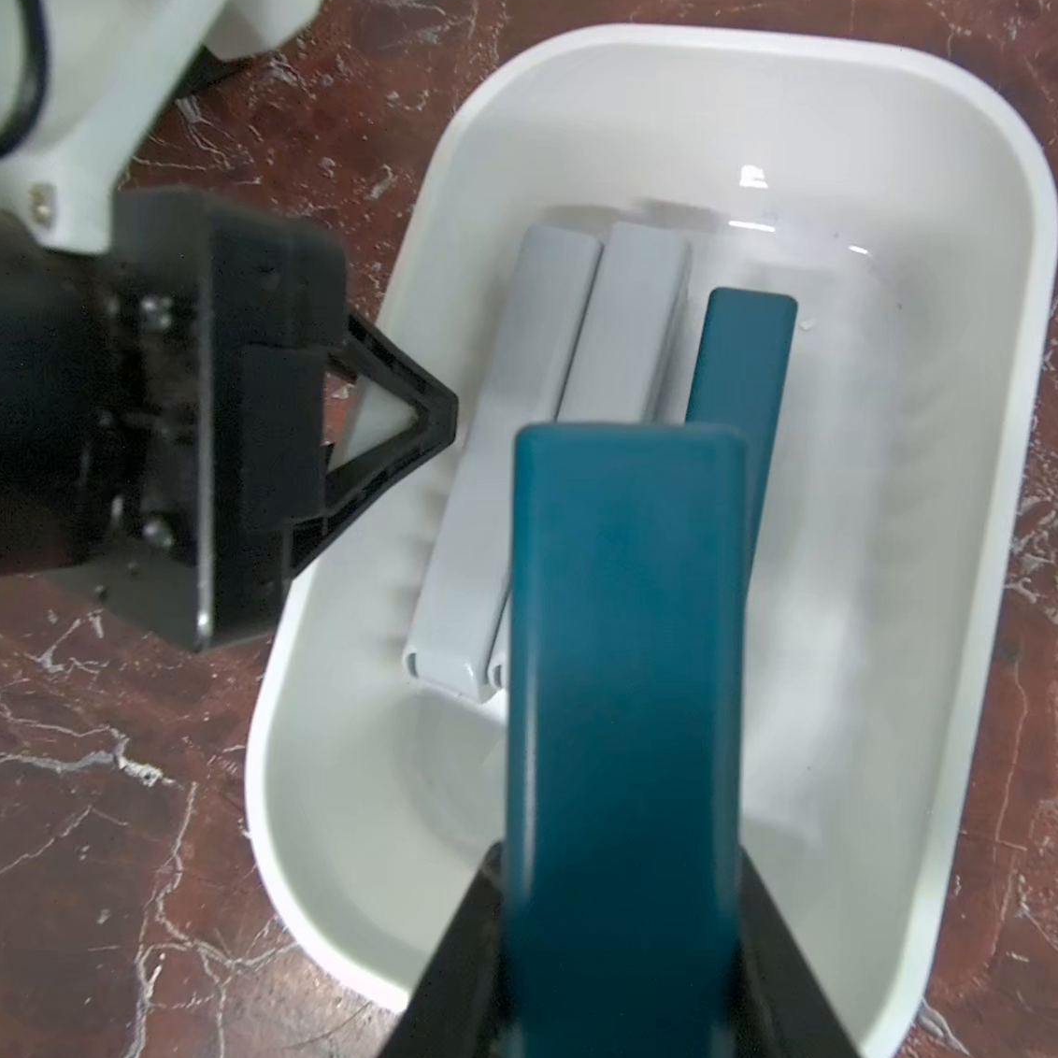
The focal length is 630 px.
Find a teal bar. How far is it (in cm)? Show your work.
Location: (585, 992)
Edge pixels: (508, 751), (738, 757)
Size in pixels = sqrt((738 - 508)^2 + (757 - 751)^2) = 230 px
Physical size: about 2.6 cm
Depth = focal length * physical size / size in pixels = 630 * 2.6 / 230 = 7.1 cm
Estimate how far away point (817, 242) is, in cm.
23.0
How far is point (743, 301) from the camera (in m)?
0.192
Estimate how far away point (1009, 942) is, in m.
0.195
